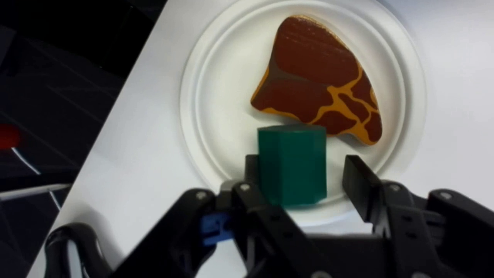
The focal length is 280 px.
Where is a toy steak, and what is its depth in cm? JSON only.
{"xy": [316, 77], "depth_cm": 17.9}
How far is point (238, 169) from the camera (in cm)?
19.0
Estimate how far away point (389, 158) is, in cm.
17.7
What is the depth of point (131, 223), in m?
0.20
